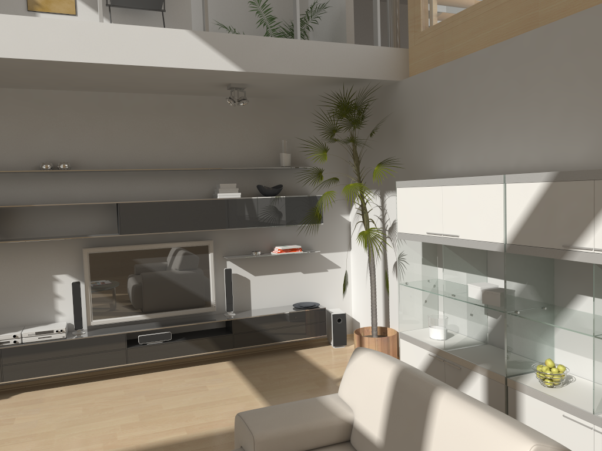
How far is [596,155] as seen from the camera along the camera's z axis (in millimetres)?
3025

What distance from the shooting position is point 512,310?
3225 mm

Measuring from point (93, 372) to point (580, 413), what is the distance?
414cm

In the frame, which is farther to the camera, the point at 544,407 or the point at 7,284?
the point at 7,284

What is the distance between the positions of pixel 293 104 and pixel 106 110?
6.25ft

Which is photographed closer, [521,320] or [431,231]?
[521,320]

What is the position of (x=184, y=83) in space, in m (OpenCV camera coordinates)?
(-1.04, -1.27, 4.67)

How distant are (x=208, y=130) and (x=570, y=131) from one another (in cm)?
337

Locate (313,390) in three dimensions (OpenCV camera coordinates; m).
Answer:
(0.10, 1.41, 4.44)

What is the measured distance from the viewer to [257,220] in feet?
17.2

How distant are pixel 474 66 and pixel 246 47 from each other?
182cm

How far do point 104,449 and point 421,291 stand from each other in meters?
2.69

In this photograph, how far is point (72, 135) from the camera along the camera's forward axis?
190 inches

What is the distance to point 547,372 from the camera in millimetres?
3005

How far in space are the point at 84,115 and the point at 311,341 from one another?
3.30 m

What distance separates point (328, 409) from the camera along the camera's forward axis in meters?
2.67

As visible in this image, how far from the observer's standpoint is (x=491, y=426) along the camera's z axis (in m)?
1.86

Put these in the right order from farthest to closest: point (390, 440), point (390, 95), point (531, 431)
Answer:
point (390, 95) > point (390, 440) > point (531, 431)

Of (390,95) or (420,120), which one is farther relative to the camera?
(390,95)

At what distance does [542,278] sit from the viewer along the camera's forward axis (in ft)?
10.8

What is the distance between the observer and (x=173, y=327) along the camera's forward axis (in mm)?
4964

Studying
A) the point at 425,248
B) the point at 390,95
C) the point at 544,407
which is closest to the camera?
the point at 544,407

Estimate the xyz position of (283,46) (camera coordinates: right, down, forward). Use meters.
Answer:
(-0.15, -1.51, 4.41)
